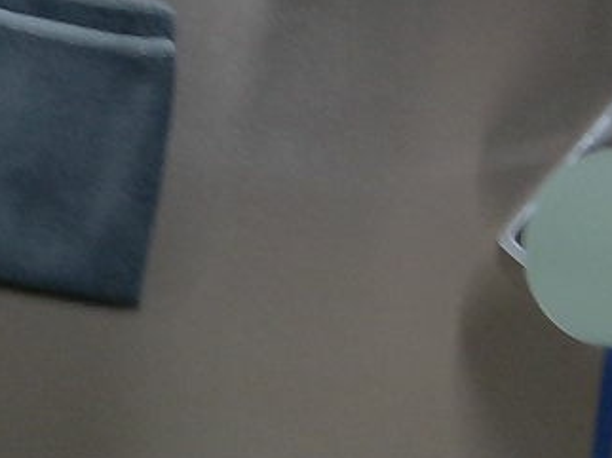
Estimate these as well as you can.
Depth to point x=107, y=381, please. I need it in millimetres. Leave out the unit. 375
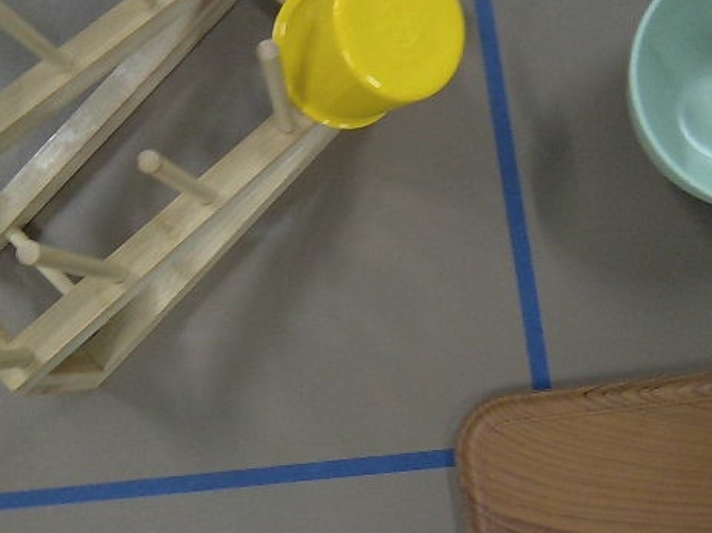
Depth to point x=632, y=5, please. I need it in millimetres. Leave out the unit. 422
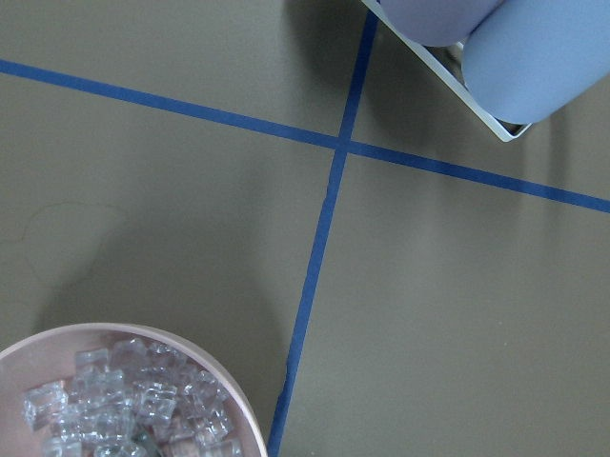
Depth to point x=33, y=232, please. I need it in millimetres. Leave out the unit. 350
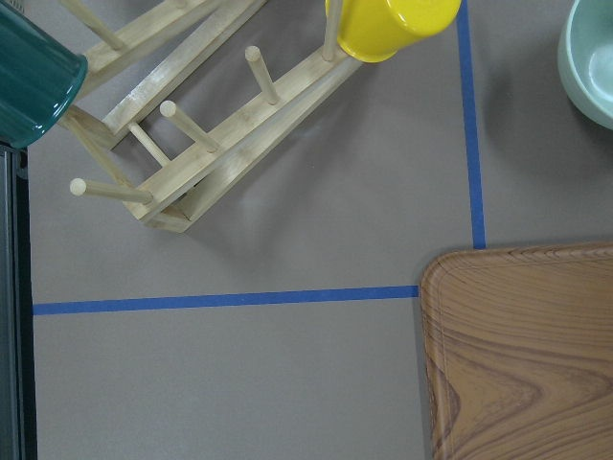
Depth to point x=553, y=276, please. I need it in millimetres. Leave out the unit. 360
